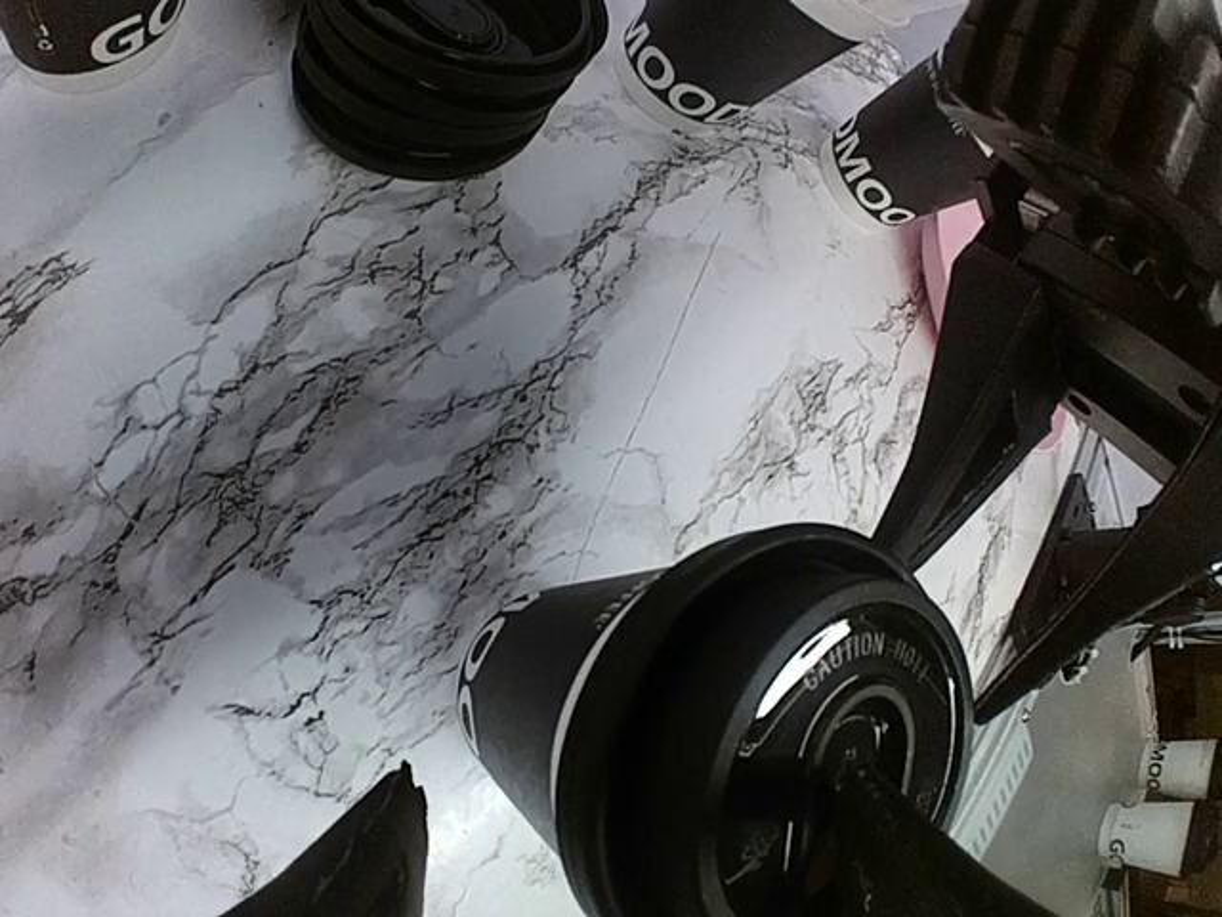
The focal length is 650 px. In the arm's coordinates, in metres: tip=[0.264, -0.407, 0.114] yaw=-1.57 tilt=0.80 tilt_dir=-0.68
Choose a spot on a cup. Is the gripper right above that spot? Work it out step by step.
Cup: at (663, 717)
Going straight down, the gripper lands at: (629, 807)
Gap right in the image ≈ -0.001 m
Gap up in the image ≈ 0.017 m
Image right, in the arm's axes = (cos(yaw), sin(yaw)) = (cos(-1.57), sin(-1.57)) = (0.001, -1.000)
Image up, in the arm's axes = (-sin(yaw), cos(yaw)) = (1.000, 0.001)
Move = gap right * image right + gap up * image up = -0.001 * (0.001, -1.000) + 0.017 * (1.000, 0.001) = (0.017, 0.001) m
Goal = tip + move = (0.264, -0.407) + (0.017, 0.001) = (0.281, -0.406) m
Length of the move = sqrt(0.017^2 + 0.001^2) = 0.017 m
Lined up (within 0.02 m)? 0.017 < 0.02, so yes
